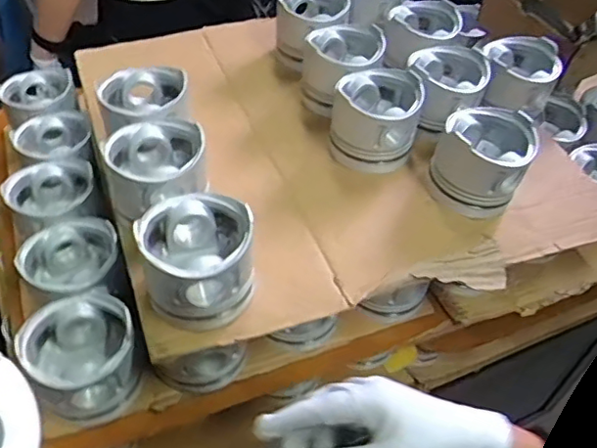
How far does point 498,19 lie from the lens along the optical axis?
0.909 meters

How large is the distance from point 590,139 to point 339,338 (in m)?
0.477

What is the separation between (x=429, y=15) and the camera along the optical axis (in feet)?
2.842

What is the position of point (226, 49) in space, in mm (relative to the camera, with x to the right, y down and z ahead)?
(-113, -275, 934)

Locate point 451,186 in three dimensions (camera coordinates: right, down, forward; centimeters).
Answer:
(17.3, -4.2, 66.9)

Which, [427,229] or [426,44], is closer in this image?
[427,229]

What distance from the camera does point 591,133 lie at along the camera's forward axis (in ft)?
2.793

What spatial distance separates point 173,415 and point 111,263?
0.567ft

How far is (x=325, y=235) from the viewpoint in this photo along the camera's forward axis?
0.652 metres

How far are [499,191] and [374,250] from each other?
159 mm

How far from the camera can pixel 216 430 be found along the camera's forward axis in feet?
2.258

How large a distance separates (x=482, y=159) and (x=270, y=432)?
367mm

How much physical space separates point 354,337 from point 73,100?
1.801ft

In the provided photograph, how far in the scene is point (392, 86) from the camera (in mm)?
726

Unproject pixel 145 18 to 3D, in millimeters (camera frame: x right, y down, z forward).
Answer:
(-300, -404, 1163)

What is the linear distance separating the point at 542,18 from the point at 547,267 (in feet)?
1.307

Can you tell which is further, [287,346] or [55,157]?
[55,157]

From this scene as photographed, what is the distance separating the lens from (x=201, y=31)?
3.052ft

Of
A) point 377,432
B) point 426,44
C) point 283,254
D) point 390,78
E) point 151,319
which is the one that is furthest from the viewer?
point 426,44

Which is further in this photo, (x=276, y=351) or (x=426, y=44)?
(x=426, y=44)

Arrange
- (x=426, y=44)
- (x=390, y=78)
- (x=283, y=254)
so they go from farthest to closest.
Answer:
(x=426, y=44)
(x=390, y=78)
(x=283, y=254)

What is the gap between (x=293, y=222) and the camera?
2.160ft

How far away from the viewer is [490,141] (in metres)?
0.709
